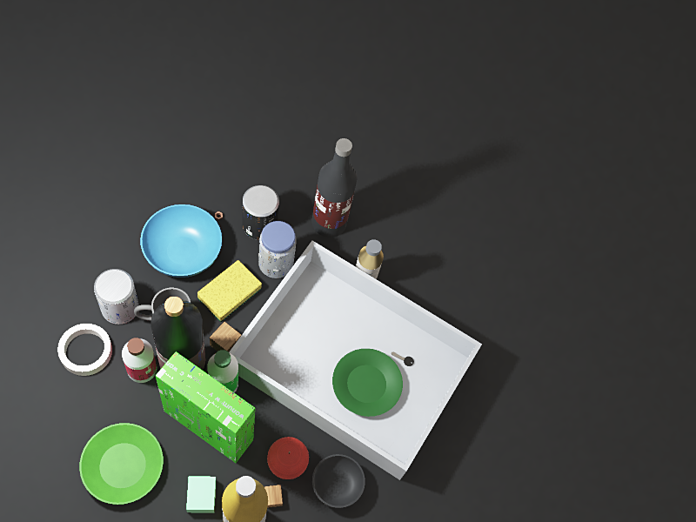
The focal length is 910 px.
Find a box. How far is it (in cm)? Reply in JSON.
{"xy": [206, 406], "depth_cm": 153.3}
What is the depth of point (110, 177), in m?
1.945
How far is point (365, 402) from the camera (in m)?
1.782
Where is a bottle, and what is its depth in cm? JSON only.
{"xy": [139, 360], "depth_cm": 166.9}
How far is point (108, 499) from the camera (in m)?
1.633
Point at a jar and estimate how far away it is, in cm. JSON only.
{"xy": [277, 249], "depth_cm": 177.1}
